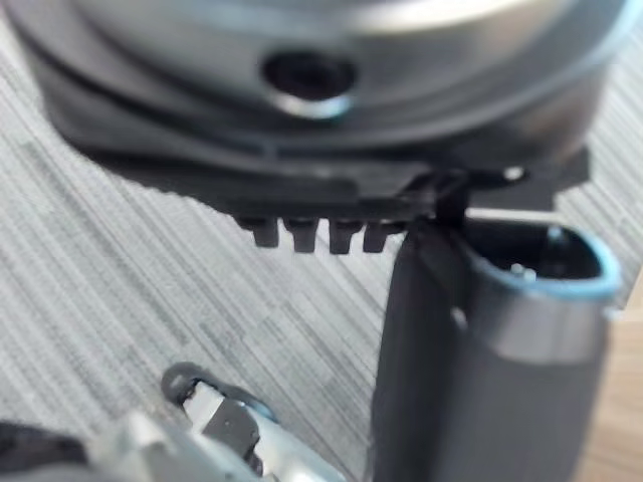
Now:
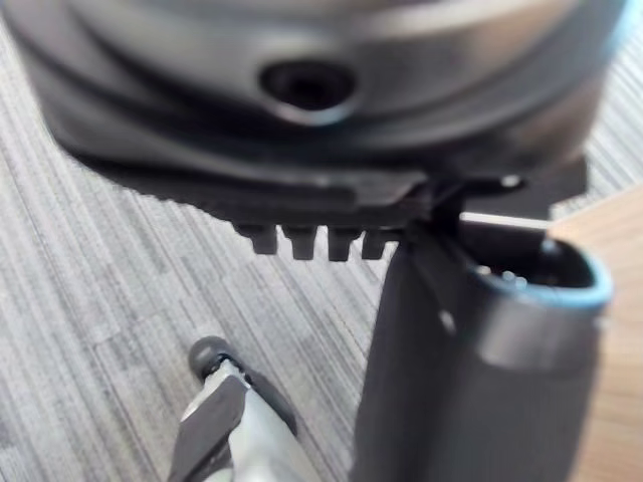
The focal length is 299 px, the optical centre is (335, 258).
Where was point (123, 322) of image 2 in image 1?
[156, 402]
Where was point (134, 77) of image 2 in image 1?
on the gripper
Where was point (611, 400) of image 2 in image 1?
[618, 447]
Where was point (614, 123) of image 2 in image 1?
hidden
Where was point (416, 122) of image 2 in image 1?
moved
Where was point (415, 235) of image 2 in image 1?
on the gripper
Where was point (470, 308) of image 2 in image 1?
on the gripper
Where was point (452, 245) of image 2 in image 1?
on the gripper
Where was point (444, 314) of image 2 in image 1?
on the gripper
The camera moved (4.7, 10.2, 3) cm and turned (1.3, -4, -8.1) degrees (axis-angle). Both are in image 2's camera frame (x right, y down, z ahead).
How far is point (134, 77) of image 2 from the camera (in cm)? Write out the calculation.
In image 1: it moves with the camera, so can't triangulate
Depth ≈ 3.8 cm
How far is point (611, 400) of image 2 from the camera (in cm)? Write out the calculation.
In image 1: (618, 447)
Lens distortion: small
Without the rotation = (618, 447) rotated by (-1.3, 4, 8.1) degrees = (632, 514)
Shift in y = 514 − 400 = 114 px
Pixels from centre = 514 − 258 = 256 px
Depth = (focal length × move down − pixels from centre × move ahead) ÷ shift = (299 × 10.2 − 256 × 3) ÷ 114 = (3049.8 − 768) ÷ 114 = 2281.8 ÷ 114 = 20.0 cm
